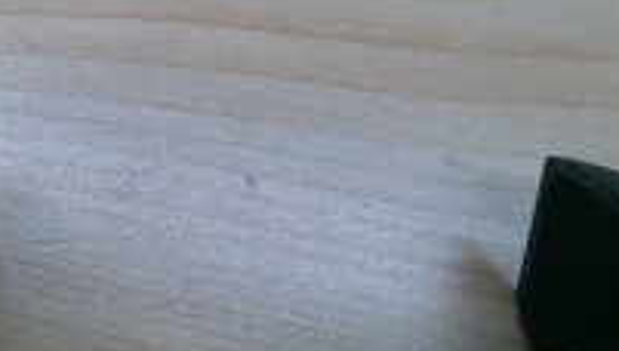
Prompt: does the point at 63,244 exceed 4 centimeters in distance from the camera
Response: Yes

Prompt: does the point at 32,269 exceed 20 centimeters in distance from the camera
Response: No

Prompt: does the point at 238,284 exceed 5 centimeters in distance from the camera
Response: Yes

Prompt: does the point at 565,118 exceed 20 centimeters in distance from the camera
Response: No

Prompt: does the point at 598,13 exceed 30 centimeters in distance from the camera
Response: No

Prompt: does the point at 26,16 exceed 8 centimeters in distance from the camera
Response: Yes

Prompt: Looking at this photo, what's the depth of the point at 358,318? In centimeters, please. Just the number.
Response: 10.2

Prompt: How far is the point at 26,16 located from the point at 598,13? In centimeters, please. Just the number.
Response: 10.6

